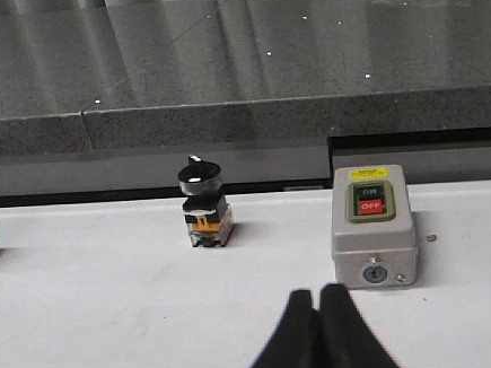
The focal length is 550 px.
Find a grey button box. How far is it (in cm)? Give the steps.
Position in the image: (373, 228)
Edges: (332, 229), (416, 224)
Span in the image = √((416 - 332)² + (229 - 224)²) = 84 px
True span ≈ 5.7 cm
Distance = focal length × true span / span in the image = 550 × 5.7 / 84 = 37.3 cm
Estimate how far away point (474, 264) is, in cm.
40.2
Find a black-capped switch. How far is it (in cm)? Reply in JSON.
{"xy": [205, 206], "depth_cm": 44.2}
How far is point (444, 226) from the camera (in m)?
0.452
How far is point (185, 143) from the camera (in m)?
0.512
